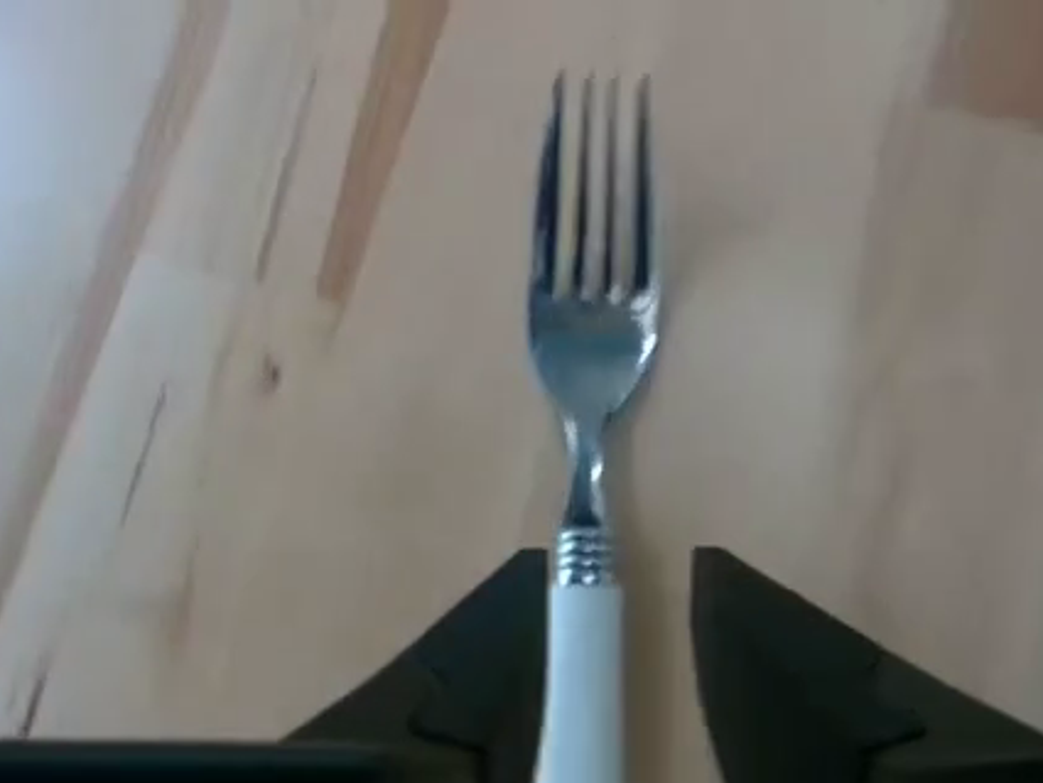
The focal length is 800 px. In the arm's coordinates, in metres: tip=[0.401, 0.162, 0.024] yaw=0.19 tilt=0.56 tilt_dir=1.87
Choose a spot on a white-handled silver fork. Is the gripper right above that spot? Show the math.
White-handled silver fork: pixel (582, 443)
Going straight down, the gripper lands at: (629, 591)
Gap right in the picture ≈ -0.007 m
Gap up in the picture ≈ 0.024 m
Picture right, in the arm's axes = (cos(yaw), sin(yaw)) = (cos(0.19), sin(0.19)) = (0.982, 0.189)
Picture up, in the arm's axes = (-sin(yaw), cos(yaw)) = (-0.189, 0.982)
Move = gap right · picture right + gap up · picture up = -0.007 · (0.982, 0.189) + 0.024 · (-0.189, 0.982) = (-0.011, 0.022) m
Target = tip + move = (0.401, 0.162) + (-0.011, 0.022) = (0.390, 0.184) m
Distance to move = √((-0.011)² + 0.022²) = 0.025 m
Lined up (within 0.02 m)? 0.025 ≥ 0.02, so no
